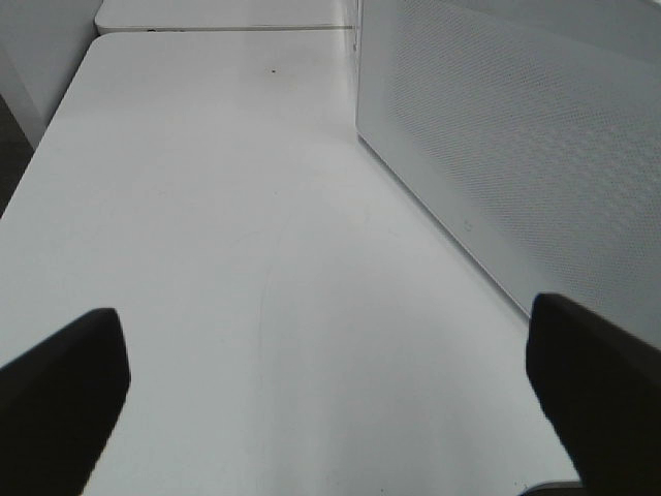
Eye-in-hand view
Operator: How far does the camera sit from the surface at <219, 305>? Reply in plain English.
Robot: From the viewpoint of this photo, the surface at <219, 305> is 41.2 cm away.
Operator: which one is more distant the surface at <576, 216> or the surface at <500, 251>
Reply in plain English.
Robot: When the surface at <576, 216> and the surface at <500, 251> are compared by camera distance, the farther is the surface at <500, 251>.
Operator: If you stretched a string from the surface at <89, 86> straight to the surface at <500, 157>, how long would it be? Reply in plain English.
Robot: Measured in 3D, the distance from the surface at <89, 86> to the surface at <500, 157> is 49.5 cm.
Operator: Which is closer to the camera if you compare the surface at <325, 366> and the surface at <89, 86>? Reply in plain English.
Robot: In this photo, of the surface at <325, 366> and the surface at <89, 86>, the one closer to the camera is the surface at <325, 366>.
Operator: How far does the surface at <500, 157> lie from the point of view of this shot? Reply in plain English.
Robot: The surface at <500, 157> sits 36.0 cm from the camera.
